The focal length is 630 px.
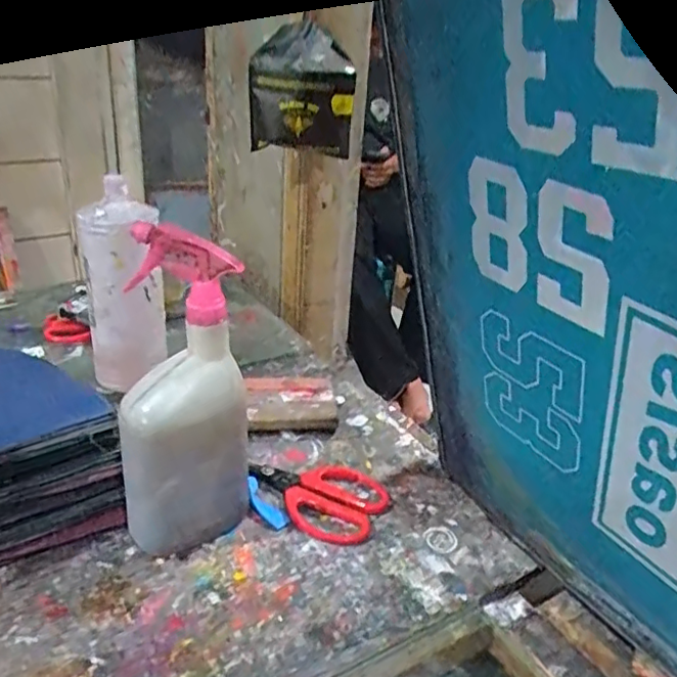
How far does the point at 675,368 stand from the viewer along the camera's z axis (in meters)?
0.277

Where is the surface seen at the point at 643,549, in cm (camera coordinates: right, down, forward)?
(17.1, 11.8, 35.1)

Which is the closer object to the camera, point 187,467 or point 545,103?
point 545,103

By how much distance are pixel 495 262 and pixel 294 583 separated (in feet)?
1.013

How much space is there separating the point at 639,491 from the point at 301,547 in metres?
0.298

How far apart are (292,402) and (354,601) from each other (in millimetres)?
256

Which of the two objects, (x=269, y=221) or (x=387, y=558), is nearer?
(x=387, y=558)

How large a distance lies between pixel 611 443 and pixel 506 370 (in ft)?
0.259

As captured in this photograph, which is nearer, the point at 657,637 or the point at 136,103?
the point at 657,637

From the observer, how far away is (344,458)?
0.651 metres

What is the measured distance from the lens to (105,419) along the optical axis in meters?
0.518

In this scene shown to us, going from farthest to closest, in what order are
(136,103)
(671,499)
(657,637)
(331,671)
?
(136,103) → (331,671) → (657,637) → (671,499)

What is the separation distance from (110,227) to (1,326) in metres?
0.389

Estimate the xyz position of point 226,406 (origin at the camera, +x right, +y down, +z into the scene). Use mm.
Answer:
(-87, 53, 486)

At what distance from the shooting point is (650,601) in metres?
0.375

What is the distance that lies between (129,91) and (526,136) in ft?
6.272

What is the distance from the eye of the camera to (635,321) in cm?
28.5

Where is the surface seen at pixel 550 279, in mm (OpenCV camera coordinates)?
(109, -30, 322)

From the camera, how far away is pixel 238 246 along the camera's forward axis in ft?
3.832

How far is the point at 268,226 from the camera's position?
41.89 inches

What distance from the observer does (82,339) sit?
0.858 meters

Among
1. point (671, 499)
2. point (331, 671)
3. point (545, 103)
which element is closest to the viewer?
point (545, 103)

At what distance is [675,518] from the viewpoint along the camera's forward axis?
1.047 ft
